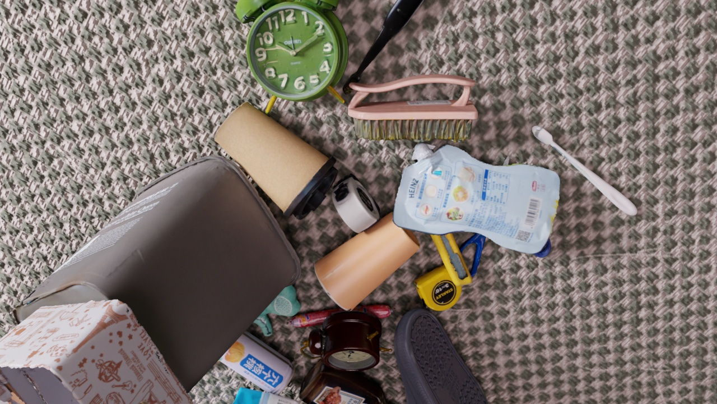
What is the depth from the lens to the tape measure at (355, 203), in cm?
63.4
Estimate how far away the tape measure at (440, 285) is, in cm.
68.9
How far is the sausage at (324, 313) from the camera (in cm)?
71.8
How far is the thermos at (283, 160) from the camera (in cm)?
61.1
